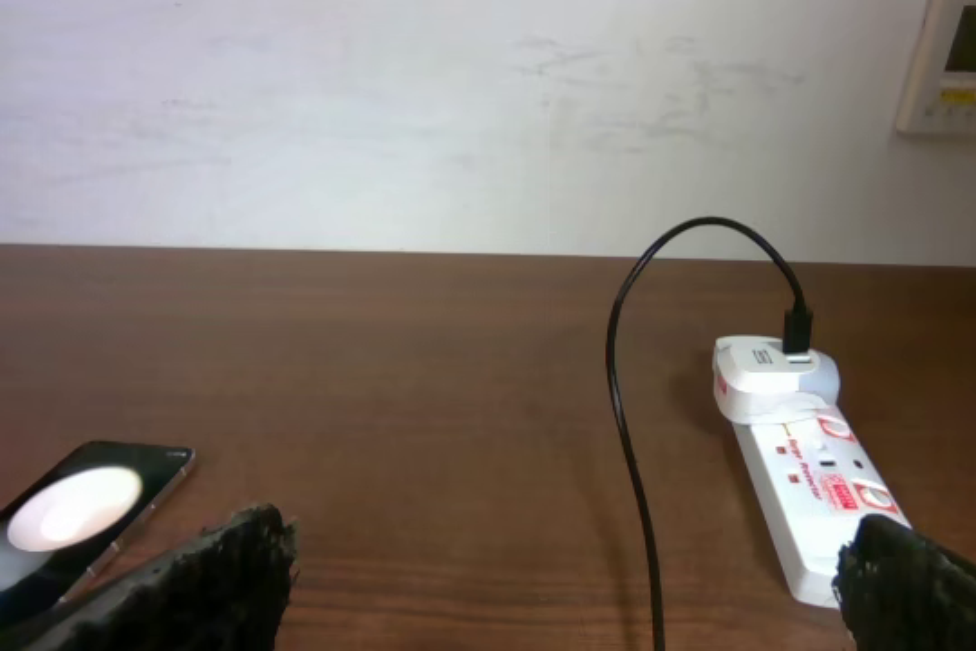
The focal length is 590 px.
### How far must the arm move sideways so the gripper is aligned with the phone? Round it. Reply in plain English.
Compared with the fingertips, the phone sits off to the side by 0.26 m left.

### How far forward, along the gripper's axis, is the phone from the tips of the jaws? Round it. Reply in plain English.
Counting only the direction the gripper points, the phone is ahead of the jaw tips by 0.16 m.

